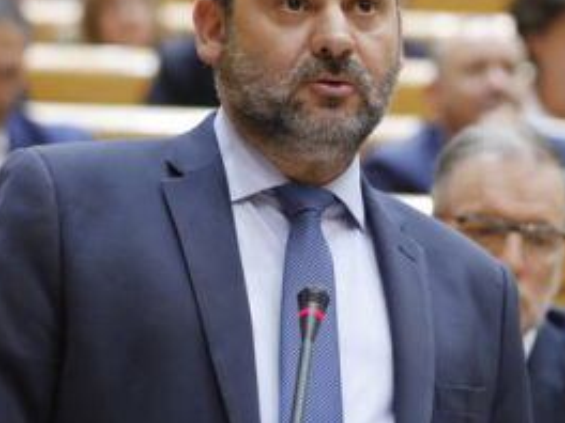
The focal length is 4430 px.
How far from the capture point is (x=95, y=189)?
3062 millimetres

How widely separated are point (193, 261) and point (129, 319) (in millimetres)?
80

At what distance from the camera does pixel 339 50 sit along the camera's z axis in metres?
3.04

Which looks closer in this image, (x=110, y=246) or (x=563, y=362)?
(x=110, y=246)

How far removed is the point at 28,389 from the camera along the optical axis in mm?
2938

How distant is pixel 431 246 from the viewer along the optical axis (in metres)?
3.31

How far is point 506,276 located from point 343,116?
1.17 feet

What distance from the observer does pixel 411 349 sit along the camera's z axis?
3115mm

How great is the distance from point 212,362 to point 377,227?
30 cm

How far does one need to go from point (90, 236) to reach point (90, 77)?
315 inches

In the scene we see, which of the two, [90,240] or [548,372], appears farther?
[548,372]

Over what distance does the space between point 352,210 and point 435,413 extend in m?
0.17

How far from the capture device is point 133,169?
10.2ft

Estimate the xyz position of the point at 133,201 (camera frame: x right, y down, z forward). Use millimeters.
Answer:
(-103, -7, 3075)

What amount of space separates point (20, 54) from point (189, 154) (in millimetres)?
5860

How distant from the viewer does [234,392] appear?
2.95m

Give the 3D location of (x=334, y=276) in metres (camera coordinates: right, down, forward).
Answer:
(0.04, 0.05, 3.14)

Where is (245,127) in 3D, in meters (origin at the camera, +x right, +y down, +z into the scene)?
(-0.03, -0.06, 3.15)

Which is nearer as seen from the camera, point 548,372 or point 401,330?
point 401,330

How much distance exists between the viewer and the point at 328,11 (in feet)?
10.1

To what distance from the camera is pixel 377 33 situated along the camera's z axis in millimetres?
3093
